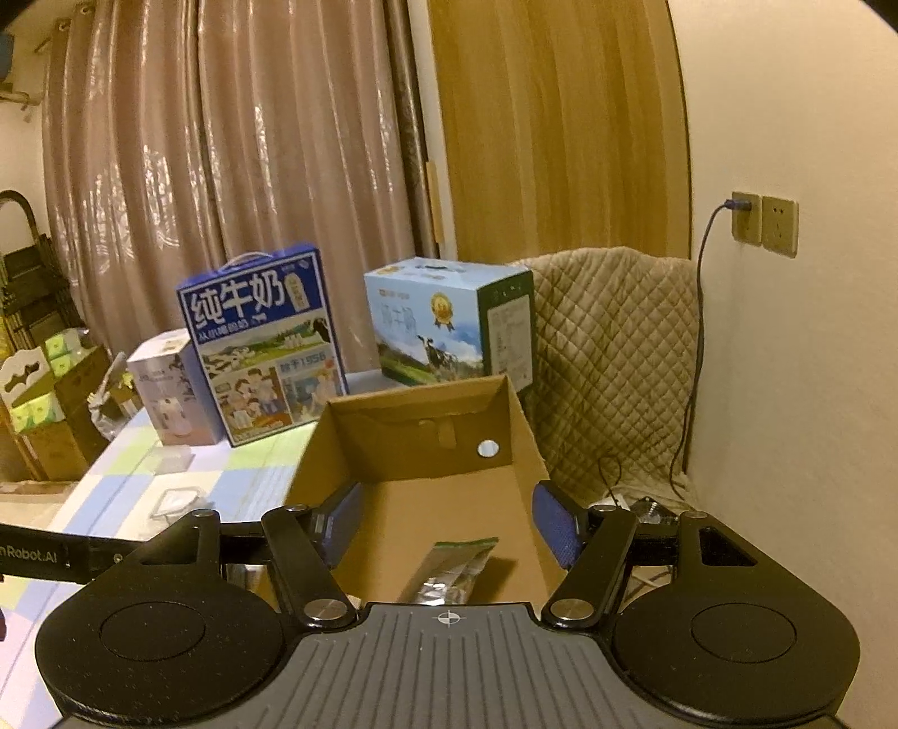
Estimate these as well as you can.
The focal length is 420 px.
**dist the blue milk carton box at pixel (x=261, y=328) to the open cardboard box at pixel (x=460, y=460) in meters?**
Roughly 0.346 metres in a straight line.

